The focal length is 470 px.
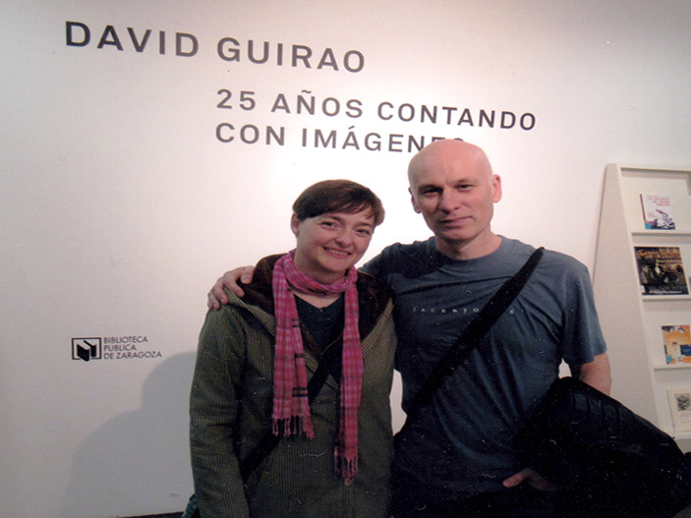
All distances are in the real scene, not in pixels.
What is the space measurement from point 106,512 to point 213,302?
5.82ft

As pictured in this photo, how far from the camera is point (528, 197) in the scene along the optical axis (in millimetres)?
2454

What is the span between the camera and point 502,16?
2.32 m

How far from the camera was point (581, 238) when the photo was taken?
255 centimetres

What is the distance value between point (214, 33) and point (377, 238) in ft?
3.92

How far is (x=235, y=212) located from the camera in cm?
226

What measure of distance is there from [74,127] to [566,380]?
7.36 ft

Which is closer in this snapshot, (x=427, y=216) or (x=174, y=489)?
(x=427, y=216)

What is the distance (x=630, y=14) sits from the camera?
2.44 m

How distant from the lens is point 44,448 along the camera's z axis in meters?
2.37

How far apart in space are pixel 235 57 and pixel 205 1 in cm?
27

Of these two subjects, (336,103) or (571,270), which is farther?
(336,103)

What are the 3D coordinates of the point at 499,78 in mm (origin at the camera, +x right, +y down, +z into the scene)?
(778, -909, 2332)

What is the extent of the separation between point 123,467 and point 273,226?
55.3 inches

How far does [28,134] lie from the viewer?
2.21 meters

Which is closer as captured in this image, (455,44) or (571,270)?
(571,270)

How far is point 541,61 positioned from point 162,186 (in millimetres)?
1966

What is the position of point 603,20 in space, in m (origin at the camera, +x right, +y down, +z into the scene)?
(1.36, -1.26, 2.41)

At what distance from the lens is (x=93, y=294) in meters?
2.29

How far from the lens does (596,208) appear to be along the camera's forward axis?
8.33ft

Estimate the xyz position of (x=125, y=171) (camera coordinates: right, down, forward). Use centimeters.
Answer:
(-99, -40, 224)
